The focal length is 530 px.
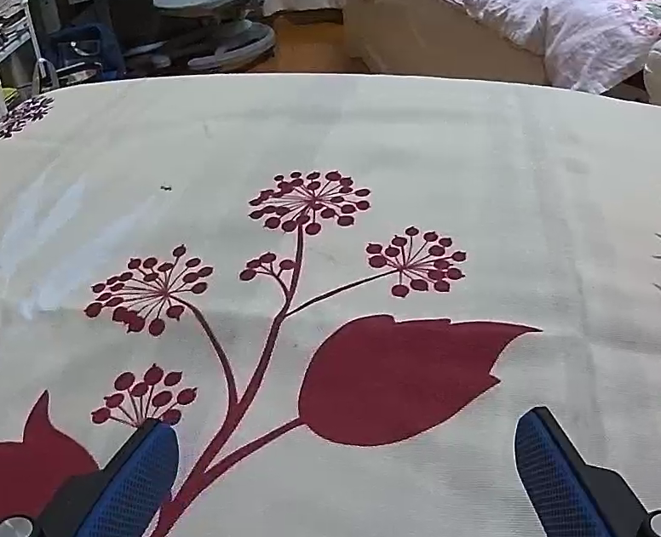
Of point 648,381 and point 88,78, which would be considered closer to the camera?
point 648,381

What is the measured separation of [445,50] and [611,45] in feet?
1.972

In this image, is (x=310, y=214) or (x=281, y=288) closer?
(x=281, y=288)

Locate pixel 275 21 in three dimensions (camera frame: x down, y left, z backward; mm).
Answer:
(-1346, 302, -2615)

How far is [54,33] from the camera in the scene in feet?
5.249

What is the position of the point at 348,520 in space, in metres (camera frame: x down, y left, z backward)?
(0.069, -0.005, -0.131)

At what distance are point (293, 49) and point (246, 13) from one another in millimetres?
294

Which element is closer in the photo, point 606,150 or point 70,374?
point 70,374

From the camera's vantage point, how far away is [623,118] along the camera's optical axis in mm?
310

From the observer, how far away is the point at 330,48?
7.436ft

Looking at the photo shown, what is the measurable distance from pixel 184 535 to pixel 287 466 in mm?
37

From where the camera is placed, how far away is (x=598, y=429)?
0.145 m

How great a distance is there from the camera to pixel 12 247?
0.769 ft

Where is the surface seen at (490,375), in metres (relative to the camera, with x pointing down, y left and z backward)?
(0.035, -0.053, -0.165)

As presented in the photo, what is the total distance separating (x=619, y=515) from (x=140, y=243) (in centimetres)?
21.6

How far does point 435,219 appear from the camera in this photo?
0.231 metres

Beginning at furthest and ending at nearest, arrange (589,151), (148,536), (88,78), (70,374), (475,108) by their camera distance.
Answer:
(88,78), (475,108), (589,151), (70,374), (148,536)

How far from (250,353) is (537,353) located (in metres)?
0.100

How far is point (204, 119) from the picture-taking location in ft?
1.068

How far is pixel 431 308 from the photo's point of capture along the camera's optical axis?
0.188 metres

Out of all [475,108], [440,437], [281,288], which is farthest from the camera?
[475,108]

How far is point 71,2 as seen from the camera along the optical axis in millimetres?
1618

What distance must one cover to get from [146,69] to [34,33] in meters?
0.677
